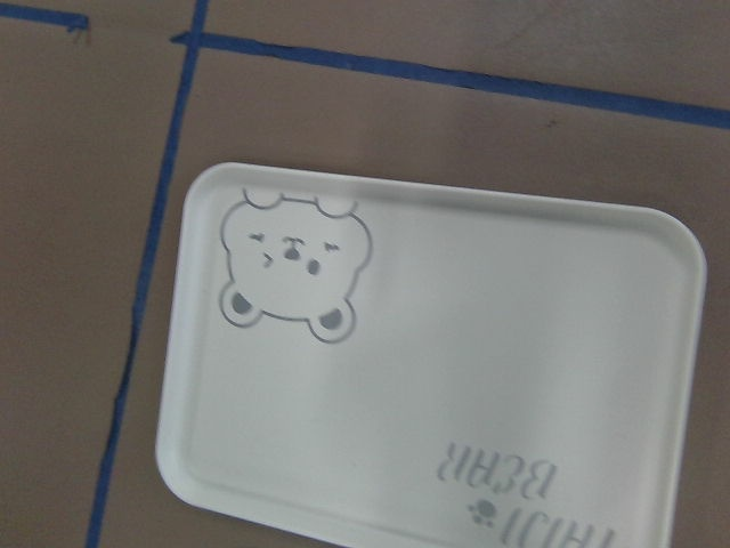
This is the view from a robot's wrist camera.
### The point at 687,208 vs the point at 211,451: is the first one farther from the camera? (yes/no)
no

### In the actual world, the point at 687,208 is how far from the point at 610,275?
5 centimeters

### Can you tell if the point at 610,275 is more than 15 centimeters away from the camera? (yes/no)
yes

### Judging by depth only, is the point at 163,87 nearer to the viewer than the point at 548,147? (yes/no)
no

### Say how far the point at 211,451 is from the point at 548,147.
29 centimeters

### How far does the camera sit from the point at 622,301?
30 centimeters

